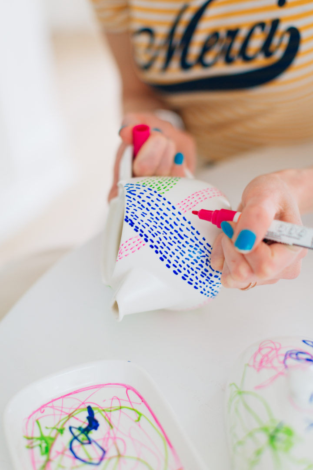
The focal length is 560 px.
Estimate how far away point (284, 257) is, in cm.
40.7
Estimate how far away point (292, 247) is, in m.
0.413
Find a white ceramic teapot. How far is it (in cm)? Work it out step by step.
Position in the image: (160, 243)
Edge pixels: (159, 307), (161, 176)
Size in the image = √((161 - 159)² + (307 - 176)²) = 131 px
Actual size ≈ 10.5 cm
Distance from the camera = focal length × actual size / size in the image = 560 × 10.5 / 131 = 44.9 cm
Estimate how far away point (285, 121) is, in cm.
65.6
